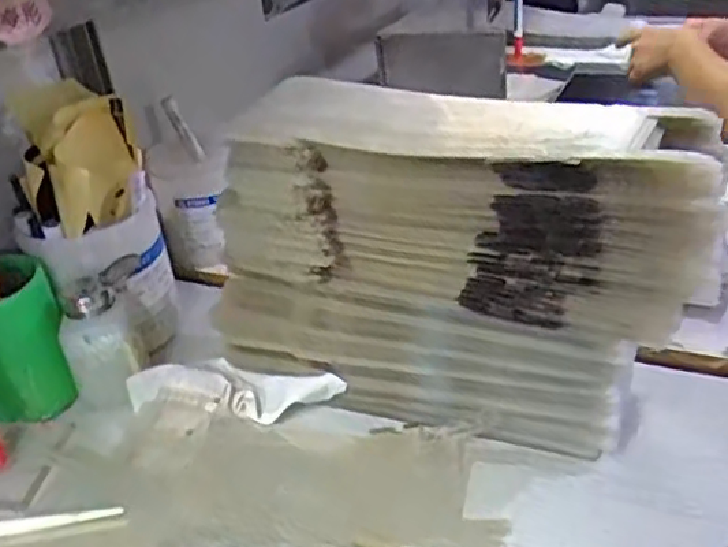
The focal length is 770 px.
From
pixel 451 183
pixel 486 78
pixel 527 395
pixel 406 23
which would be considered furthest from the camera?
pixel 406 23

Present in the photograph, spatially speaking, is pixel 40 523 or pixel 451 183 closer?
pixel 451 183

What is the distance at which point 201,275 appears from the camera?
835 mm

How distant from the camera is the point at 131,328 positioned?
0.674m

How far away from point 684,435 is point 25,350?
0.512 metres

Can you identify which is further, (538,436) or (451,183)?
(538,436)

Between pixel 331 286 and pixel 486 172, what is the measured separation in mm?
175

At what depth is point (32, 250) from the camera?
65.5 centimetres

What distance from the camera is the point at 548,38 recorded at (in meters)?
1.490

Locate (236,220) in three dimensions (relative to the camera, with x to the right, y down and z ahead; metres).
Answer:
(-0.091, -0.038, 0.558)

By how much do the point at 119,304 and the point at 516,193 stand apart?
0.364 m

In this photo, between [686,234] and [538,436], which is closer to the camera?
[686,234]

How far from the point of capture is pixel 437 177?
48.8 cm

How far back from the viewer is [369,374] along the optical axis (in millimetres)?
593

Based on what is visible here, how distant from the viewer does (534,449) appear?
55.8cm

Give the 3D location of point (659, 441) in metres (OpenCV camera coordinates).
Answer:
(0.214, 0.122, 0.557)

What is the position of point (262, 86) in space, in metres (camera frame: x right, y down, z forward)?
(-0.143, -0.265, 1.105)

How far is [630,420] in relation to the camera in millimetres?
580

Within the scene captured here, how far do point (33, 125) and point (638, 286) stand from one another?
48.7 centimetres

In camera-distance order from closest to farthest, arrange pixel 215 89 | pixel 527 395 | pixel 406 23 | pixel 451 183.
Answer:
1. pixel 451 183
2. pixel 527 395
3. pixel 215 89
4. pixel 406 23

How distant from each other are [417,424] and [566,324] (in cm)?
15.7

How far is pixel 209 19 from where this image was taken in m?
1.059

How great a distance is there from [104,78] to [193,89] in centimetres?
40.8
